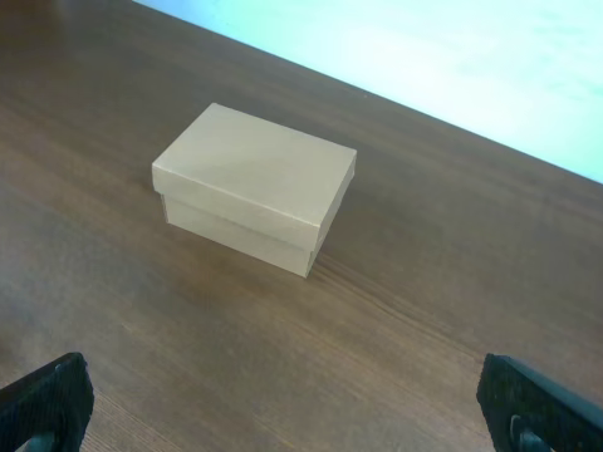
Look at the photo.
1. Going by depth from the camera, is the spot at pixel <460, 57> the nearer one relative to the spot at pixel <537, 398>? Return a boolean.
false
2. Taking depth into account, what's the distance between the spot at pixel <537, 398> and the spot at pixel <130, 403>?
392 mm
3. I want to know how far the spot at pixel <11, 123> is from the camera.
604 mm
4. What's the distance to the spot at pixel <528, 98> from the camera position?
651 mm
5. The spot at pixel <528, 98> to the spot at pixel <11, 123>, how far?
804 mm
